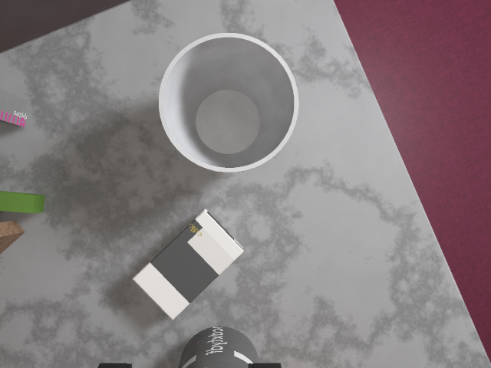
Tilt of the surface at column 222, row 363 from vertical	0 deg
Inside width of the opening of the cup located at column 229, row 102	2.7 in
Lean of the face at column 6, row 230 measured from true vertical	0 deg
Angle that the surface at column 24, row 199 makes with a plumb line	90 deg
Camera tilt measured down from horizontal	87 deg
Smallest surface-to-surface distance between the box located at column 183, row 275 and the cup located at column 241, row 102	1.1 in
